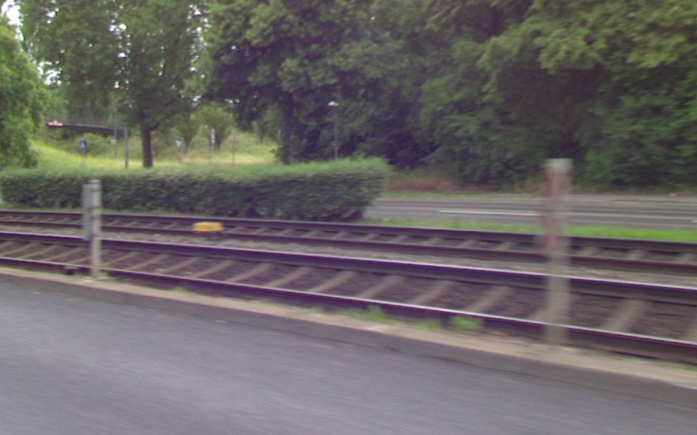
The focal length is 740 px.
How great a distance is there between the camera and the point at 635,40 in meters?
21.9

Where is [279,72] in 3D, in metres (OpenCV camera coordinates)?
(-2.68, -5.49, 28.18)

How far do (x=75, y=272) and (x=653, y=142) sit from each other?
17.9 m

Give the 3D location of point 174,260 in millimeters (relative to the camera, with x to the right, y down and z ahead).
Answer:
(-2531, 608, 10621)

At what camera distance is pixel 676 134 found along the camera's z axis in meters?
21.8

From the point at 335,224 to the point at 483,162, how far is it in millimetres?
12641

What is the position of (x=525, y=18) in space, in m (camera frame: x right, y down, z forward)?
(6.18, -6.81, 26.08)

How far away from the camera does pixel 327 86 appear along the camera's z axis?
91.4ft

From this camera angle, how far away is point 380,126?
128 ft

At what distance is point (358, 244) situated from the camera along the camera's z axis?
12169mm

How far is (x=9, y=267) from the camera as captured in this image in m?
10.5

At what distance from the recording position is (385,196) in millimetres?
15719

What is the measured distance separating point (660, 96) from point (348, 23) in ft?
35.7

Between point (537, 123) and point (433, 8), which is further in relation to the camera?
point (433, 8)

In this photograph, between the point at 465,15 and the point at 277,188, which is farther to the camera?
the point at 465,15

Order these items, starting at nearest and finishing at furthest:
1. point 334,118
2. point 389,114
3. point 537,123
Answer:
1. point 537,123
2. point 389,114
3. point 334,118

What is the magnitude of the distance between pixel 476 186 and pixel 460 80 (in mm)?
3900

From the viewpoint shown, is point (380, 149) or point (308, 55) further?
point (380, 149)

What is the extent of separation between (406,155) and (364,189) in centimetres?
2294

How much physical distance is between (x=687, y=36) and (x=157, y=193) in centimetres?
1529

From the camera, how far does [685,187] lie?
74.1 feet

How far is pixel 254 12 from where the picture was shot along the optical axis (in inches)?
1047

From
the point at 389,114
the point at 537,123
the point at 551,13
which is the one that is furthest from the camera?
the point at 389,114
